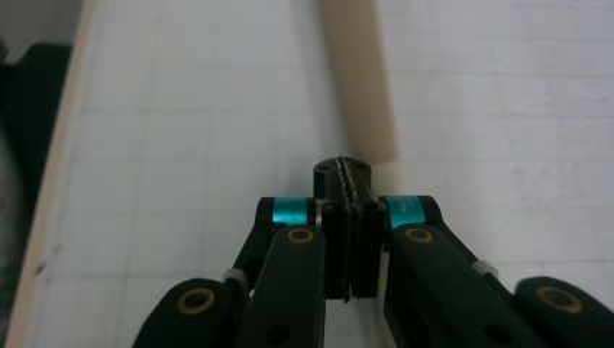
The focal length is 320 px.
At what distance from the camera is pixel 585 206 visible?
0.396 ft

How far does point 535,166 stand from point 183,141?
13.6cm

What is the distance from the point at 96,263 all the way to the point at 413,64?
0.458 ft

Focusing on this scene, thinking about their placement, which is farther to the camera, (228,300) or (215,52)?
(215,52)

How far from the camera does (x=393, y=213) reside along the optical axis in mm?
75

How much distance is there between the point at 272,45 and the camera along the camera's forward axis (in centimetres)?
13.0

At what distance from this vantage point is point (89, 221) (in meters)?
0.104

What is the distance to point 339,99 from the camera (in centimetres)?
12.5

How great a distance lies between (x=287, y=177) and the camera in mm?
114

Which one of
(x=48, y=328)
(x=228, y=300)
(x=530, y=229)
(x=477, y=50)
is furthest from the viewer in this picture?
(x=477, y=50)

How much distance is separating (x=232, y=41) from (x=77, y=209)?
0.085 metres

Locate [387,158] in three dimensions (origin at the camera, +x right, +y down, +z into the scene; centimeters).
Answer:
(3.0, -0.5, 11.9)

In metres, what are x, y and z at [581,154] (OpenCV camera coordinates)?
(0.112, -0.008, 0.127)

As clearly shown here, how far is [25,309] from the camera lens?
3.77 inches

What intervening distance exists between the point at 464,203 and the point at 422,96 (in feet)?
0.151

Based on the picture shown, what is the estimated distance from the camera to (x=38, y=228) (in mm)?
103

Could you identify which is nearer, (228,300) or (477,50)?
(228,300)

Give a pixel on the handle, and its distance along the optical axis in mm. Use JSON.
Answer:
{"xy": [358, 71], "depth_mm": 130}
